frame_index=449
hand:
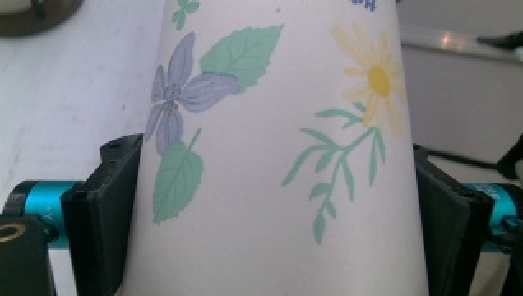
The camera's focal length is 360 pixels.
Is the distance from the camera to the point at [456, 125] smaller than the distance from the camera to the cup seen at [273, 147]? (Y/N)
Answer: N
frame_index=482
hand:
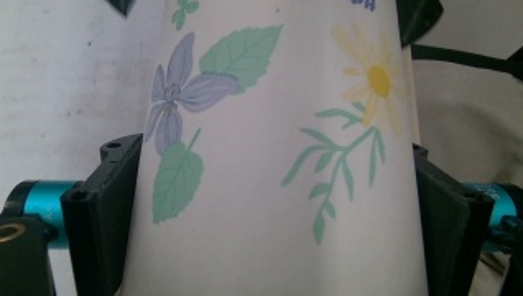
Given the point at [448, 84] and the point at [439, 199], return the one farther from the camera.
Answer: The point at [448, 84]
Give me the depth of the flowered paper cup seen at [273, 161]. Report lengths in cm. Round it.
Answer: 6 cm
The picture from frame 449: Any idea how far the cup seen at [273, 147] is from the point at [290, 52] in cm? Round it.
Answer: 2 cm
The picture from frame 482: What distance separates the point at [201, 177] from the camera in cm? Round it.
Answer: 7 cm
